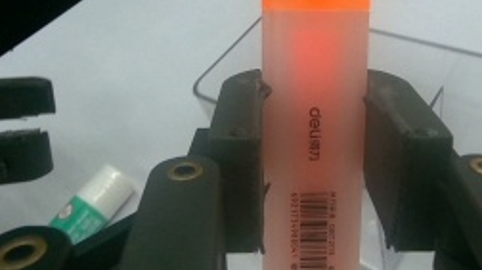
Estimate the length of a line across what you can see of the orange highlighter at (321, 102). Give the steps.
True span ≈ 2.0 cm
Endpoints: (266, 102), (362, 102)
Span in the image = 362 − 266 = 96 px
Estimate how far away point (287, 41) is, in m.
0.082
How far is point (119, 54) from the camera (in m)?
0.383
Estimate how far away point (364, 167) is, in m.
0.089
